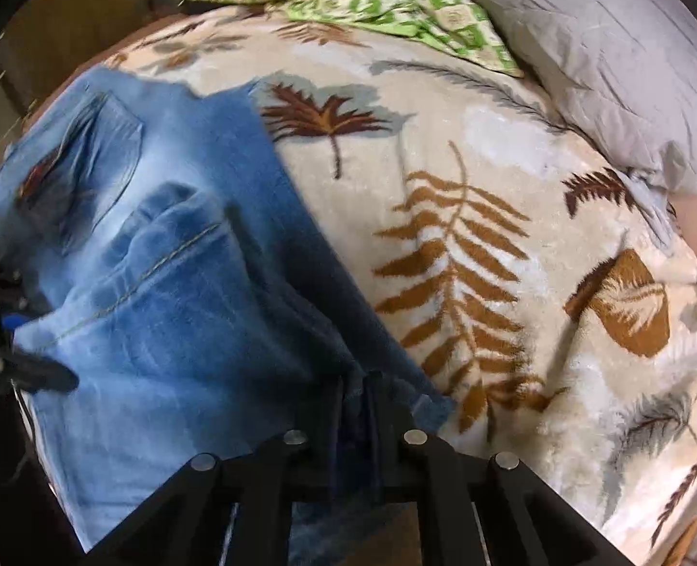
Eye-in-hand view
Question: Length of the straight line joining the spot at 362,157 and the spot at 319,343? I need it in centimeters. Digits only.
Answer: 13.1

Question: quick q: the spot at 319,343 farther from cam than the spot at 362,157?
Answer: no

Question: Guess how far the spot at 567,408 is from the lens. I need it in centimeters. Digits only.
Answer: 9.4

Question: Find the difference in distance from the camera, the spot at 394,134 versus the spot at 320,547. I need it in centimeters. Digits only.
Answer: 11.9

